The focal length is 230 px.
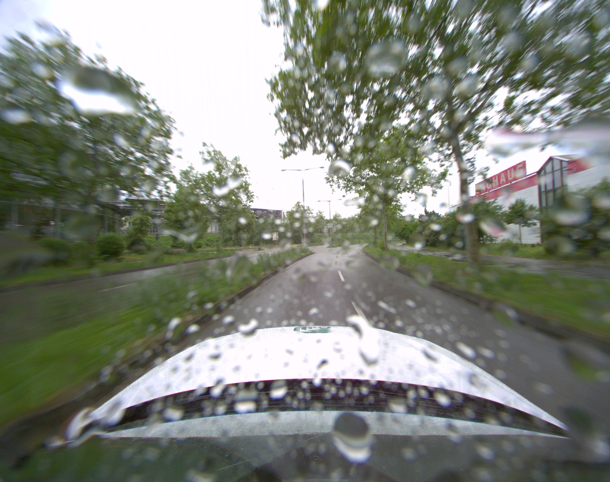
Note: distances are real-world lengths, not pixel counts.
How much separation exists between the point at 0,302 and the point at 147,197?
1103 cm

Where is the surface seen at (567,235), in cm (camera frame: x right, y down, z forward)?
(1404, -20, 1243)

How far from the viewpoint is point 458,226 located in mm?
21784

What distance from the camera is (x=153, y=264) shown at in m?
14.3

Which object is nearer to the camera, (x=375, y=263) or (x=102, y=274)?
(x=102, y=274)

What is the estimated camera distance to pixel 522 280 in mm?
6930

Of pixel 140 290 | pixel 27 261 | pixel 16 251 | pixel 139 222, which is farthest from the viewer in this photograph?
pixel 139 222

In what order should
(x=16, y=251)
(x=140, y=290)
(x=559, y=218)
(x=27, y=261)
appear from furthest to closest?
(x=16, y=251) > (x=27, y=261) > (x=559, y=218) > (x=140, y=290)

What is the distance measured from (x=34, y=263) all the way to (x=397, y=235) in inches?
2008

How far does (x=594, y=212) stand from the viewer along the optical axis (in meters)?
10.7

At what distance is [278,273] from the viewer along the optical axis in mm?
11081

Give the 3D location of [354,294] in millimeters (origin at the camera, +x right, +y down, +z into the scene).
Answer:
(1305, 1555, 6532)

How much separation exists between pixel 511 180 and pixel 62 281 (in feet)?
159

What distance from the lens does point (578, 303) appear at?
4.70 meters

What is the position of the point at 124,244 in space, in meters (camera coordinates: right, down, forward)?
(-15.28, 0.42, 18.82)

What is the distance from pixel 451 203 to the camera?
58.7 meters

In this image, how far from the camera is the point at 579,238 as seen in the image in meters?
11.4

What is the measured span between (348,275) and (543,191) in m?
33.9

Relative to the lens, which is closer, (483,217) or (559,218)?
(559,218)

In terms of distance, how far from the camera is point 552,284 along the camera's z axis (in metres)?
6.54

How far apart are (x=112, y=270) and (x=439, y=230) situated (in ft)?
99.0

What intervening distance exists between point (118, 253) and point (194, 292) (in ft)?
59.3

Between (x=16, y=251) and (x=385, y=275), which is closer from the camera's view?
(x=385, y=275)
